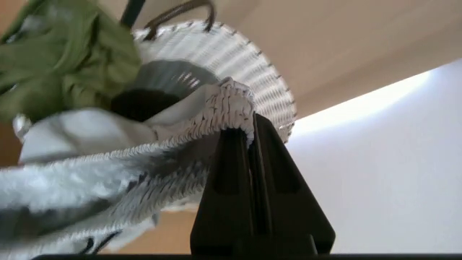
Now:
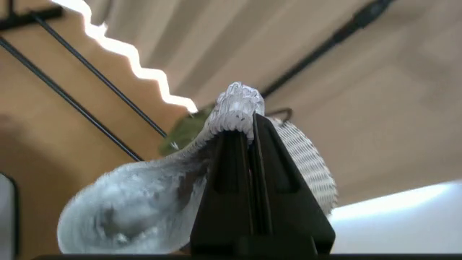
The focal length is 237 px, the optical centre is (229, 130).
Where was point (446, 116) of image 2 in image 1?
out of view
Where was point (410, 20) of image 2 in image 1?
out of view
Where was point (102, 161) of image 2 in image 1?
out of view
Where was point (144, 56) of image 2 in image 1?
out of view
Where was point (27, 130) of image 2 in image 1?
out of view
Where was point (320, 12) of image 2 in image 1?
out of view
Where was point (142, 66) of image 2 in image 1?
out of view
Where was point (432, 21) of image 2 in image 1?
out of view
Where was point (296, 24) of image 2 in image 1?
out of view
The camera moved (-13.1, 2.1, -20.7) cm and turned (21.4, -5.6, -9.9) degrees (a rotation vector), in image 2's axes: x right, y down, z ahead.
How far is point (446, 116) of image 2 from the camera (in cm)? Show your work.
Same point in image 1: out of view, so can't triangulate
Depth: about 76.3 cm
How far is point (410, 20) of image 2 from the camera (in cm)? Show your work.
Same point in image 1: out of view, so can't triangulate
Depth: about 64.6 cm
